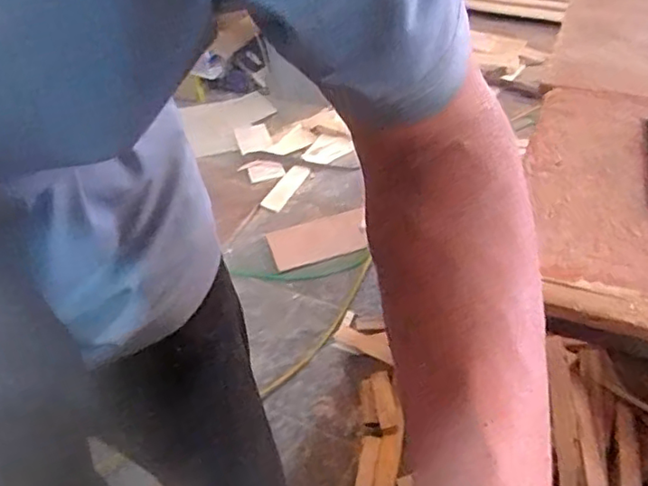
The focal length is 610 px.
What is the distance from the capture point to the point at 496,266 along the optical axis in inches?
10.40

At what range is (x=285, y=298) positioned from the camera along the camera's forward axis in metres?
1.507

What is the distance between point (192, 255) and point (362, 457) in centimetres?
80.1

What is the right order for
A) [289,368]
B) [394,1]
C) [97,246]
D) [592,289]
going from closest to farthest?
1. [394,1]
2. [592,289]
3. [97,246]
4. [289,368]

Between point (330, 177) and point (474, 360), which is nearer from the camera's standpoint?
point (474, 360)

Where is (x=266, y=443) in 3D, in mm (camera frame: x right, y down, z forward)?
(-63, 219, 670)

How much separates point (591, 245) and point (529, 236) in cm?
16.0

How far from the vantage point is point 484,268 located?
262 millimetres

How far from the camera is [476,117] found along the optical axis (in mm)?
293

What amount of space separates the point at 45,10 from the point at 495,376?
0.688 feet

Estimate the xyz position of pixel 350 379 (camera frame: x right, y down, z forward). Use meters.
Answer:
(0.058, 0.300, 1.337)

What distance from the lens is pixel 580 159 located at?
485mm

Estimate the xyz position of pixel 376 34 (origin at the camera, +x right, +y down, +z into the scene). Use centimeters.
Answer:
(2.1, -8.4, 24.5)

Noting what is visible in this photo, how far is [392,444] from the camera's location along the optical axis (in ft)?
3.820

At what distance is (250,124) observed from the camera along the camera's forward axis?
1.977 m

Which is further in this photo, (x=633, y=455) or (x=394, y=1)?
(x=633, y=455)

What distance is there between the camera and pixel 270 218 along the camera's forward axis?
1.696 m

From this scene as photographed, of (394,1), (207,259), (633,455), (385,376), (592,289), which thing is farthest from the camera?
(385,376)

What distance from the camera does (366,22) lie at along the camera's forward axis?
0.788ft

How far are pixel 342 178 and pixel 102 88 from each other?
1.571 meters

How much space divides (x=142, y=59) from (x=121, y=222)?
0.698ft

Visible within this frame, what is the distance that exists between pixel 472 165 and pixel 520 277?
0.059m

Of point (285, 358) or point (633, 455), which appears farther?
point (285, 358)
